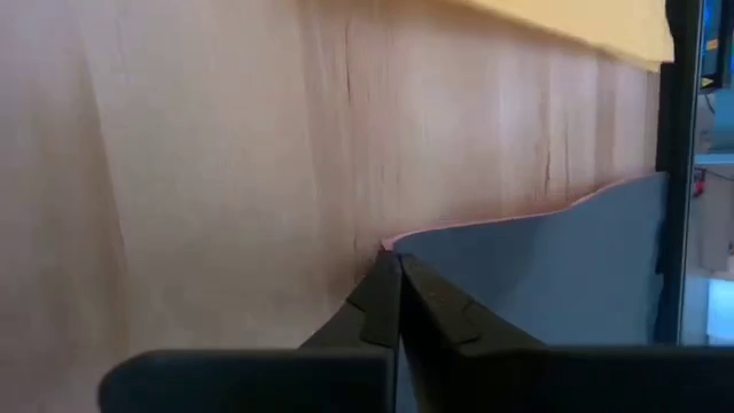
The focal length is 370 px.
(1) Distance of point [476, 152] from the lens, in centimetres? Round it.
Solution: In this image, the depth of point [476, 152] is roughly 14 cm.
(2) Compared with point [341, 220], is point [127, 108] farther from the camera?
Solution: No.
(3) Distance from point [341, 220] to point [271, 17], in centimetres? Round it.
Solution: From point [271, 17] to point [341, 220] it is 5 cm.
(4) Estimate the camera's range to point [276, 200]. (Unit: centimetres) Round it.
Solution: Point [276, 200] sits 9 cm from the camera.
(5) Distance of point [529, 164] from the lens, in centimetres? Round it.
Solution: Point [529, 164] appears at a camera distance of 17 cm.
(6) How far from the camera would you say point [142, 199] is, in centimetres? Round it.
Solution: Point [142, 199] has a depth from the camera of 7 cm.
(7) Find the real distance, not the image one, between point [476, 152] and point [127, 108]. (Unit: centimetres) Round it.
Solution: distance from point [476, 152] to point [127, 108] is roughly 11 cm
